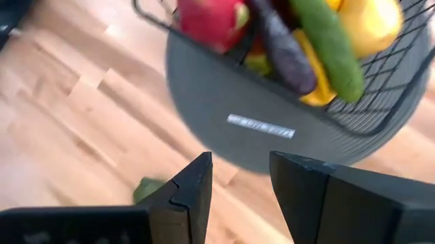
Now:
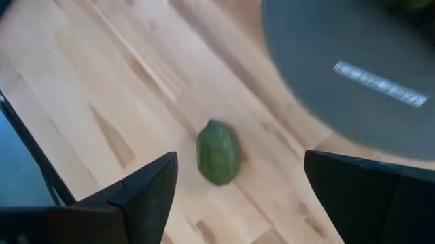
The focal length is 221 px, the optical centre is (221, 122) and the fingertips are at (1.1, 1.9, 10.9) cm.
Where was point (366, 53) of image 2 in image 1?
[247, 105]
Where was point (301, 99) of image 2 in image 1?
[211, 148]
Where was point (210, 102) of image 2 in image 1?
[143, 162]
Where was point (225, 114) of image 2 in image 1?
[156, 169]
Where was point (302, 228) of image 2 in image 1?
out of view
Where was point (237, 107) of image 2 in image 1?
[165, 162]
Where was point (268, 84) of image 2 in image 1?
[185, 141]
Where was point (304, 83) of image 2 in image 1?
[210, 135]
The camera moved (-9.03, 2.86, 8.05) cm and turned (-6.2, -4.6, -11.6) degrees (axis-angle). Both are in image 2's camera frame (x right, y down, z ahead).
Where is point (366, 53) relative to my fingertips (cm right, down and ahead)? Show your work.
Same point in image 1: (247, 105)
Lens distortion: small
With the camera's turn undone = (247, 105) rotated by (6.2, 4.6, 11.6) degrees = (271, 88)
Disparity in x = 271 - 366 = -95 px
Pixels from centre = 271 - 221 = 50 px
Depth = (focal length × move right - pixels from centre × move ahead) / disparity = (221 × (-9.03) - 50 × 8.05) / (-95) = (-1995.63 - 402.5) / (-95) = -2398.13 / (-95) = 25.2 cm
Right of the camera = (x - centre x) × depth / focal length = (366 - 221) × 25.2 / 221 = 16.5 cm
Down from the camera = (y - centre y) × depth / focal length = (53 - 122) × 25.2 / 221 = -7.9 cm
From the fingertips = (right, down, depth) - fingertips = (16.5, -7.9, 25.2) - (1.1, 1.9, 10.9) = (15.4, -9.8, 14.3) cm
Would the fingertips close on that exact spot? no
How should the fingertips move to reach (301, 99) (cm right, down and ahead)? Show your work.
Same point in image 1: (211, 148)
Lens distortion: small
With the camera's turn undone = (211, 148) rotated by (6.2, 4.6, 11.6) degrees = (226, 123)
Disparity in x = 226 - 301 = -75 px
Pixels from centre = 226 - 221 = 5 px
Depth = (focal length × move right - pixels from centre × move ahead) / disparity = (221 × (-9.03) - 5 × 8.05) / (-75) = (-1995.63 - 40.25) / (-75) = -2035.88 / (-75) = 27.1 cm
Right of the camera = (x - centre x) × depth / focal length = (301 - 221) × 27.1 / 221 = 9.8 cm
Down from the camera = (y - centre y) × depth / focal length = (99 - 122) × 27.1 / 221 = -2.8 cm
From the fingertips = (right, down, depth) - fingertips = (9.8, -2.8, 27.1) - (1.1, 1.9, 10.9) = (8.7, -4.7, 16.2) cm
Would the fingertips close on that exact spot? no
